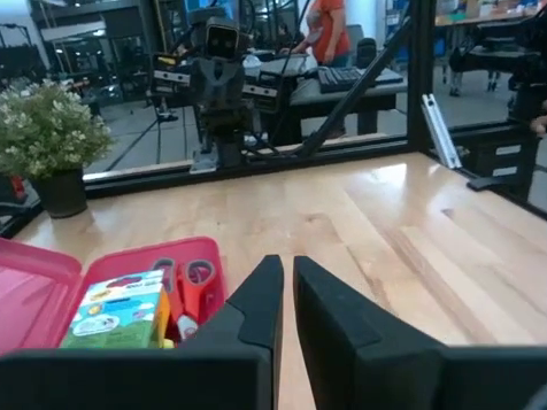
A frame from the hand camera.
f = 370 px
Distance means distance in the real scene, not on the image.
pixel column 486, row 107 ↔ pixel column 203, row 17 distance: 371.3 cm
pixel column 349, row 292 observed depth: 8.2 cm
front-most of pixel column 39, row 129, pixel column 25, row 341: pixel column 25, row 341
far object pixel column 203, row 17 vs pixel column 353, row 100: pixel column 353, row 100
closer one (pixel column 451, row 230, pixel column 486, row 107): pixel column 451, row 230
